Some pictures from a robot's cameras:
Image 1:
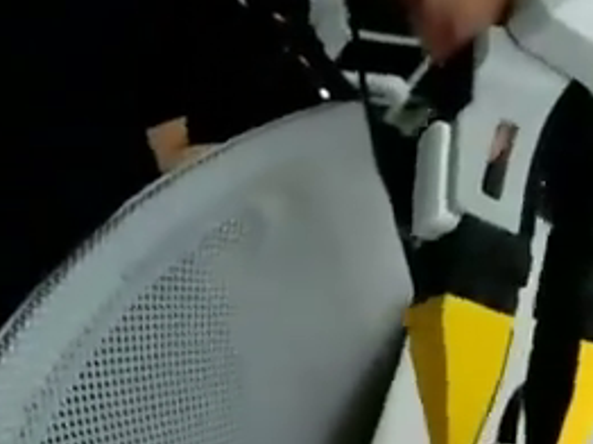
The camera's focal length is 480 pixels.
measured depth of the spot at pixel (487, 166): 12 cm
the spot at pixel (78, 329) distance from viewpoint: 18 cm
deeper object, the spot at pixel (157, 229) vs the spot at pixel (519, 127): The spot at pixel (157, 229)
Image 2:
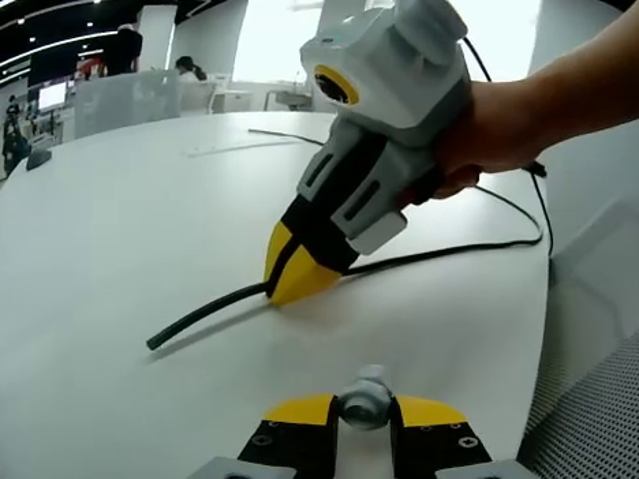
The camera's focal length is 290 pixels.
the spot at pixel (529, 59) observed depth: 167 cm
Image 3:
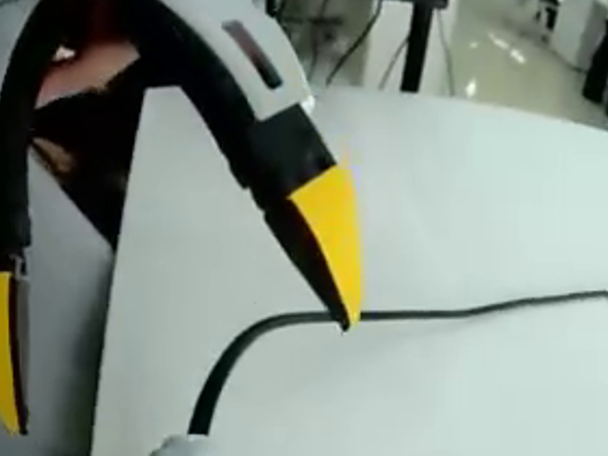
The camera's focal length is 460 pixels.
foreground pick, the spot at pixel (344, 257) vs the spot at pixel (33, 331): The spot at pixel (344, 257)
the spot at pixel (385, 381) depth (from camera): 29 cm
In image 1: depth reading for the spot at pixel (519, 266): 11 cm
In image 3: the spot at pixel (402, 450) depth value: 26 cm
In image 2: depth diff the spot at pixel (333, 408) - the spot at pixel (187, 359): -5 cm
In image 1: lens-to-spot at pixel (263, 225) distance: 26 cm
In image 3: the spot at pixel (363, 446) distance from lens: 26 cm
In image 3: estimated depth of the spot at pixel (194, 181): 41 cm
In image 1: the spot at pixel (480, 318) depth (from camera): 11 cm
